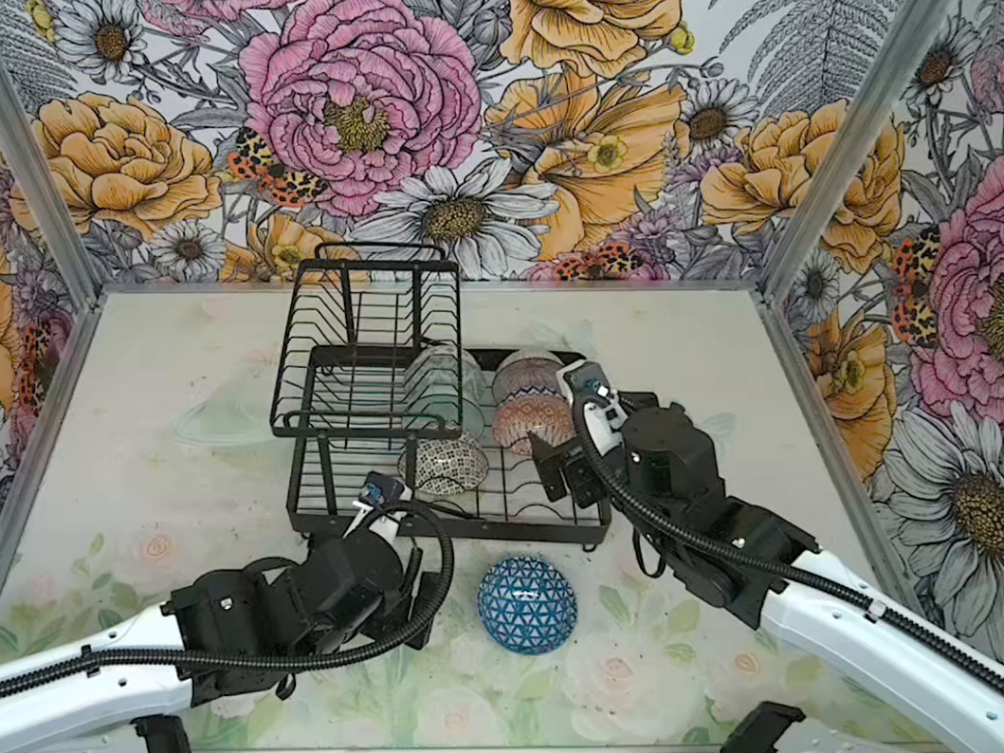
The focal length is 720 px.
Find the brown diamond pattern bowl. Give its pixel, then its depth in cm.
(452, 464), 99.1 cm
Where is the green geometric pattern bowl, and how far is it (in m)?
(450, 385), 0.791 m
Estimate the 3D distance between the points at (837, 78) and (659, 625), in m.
0.77
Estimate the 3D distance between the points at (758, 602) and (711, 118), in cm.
74.8
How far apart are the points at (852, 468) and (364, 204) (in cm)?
84.1
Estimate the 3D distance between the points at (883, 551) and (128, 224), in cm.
122.4
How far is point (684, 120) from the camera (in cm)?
104.2
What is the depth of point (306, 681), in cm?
83.3
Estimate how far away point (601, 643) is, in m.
0.86
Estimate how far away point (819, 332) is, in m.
1.16
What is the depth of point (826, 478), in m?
1.03
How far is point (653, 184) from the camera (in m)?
1.13
